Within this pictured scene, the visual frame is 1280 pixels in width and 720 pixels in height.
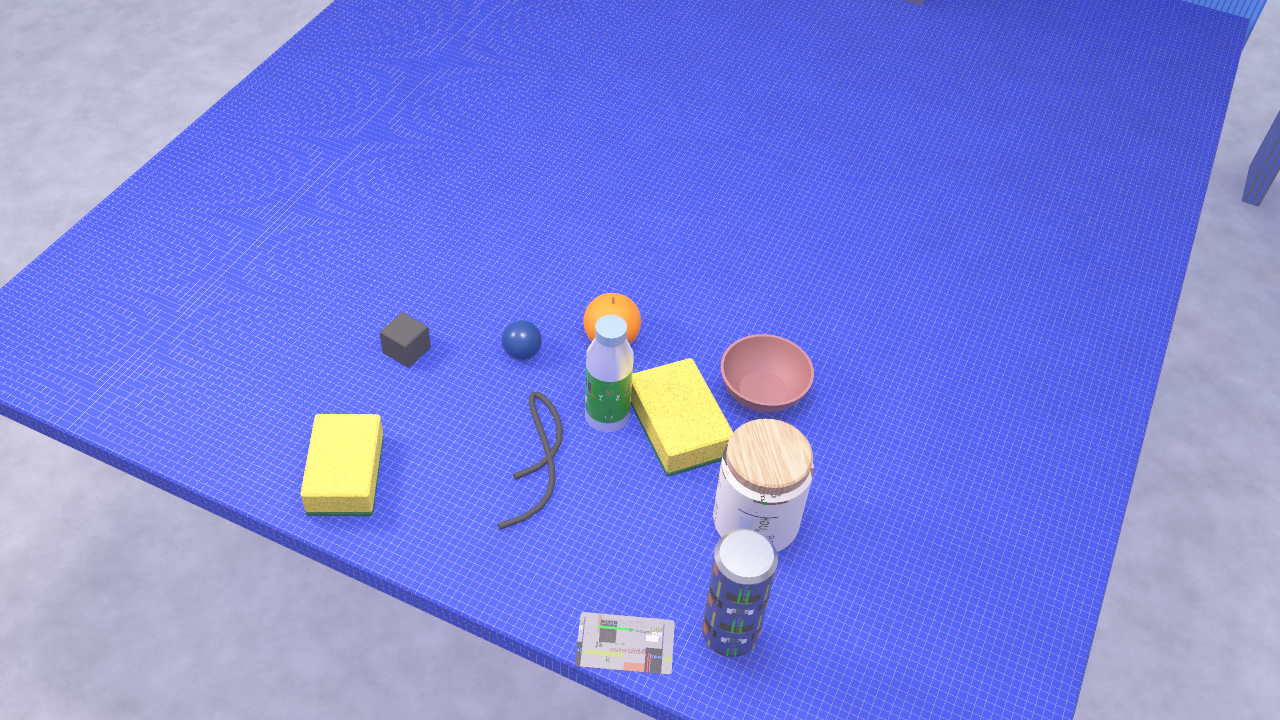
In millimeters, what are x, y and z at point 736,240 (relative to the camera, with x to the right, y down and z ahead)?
(114, -141, 1464)

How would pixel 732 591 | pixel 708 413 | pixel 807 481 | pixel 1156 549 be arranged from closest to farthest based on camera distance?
pixel 732 591
pixel 807 481
pixel 708 413
pixel 1156 549

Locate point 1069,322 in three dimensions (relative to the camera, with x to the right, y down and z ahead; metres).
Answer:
(0.485, -0.042, 1.402)

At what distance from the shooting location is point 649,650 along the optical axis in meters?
1.110

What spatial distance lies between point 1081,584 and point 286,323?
85.8 cm

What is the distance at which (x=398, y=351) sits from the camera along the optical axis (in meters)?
1.300

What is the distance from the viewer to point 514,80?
164.4 centimetres

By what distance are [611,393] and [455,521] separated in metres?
0.195

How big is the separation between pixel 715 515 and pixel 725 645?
0.455 feet

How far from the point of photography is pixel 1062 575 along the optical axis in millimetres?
1183

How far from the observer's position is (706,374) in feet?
4.351

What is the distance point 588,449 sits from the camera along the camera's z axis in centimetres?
125.4

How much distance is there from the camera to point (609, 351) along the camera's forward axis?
3.894 feet

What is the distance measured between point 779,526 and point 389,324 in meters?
0.464

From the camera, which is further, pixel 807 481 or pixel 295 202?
pixel 295 202

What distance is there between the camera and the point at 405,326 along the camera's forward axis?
1.302m

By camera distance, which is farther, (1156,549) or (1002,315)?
(1156,549)
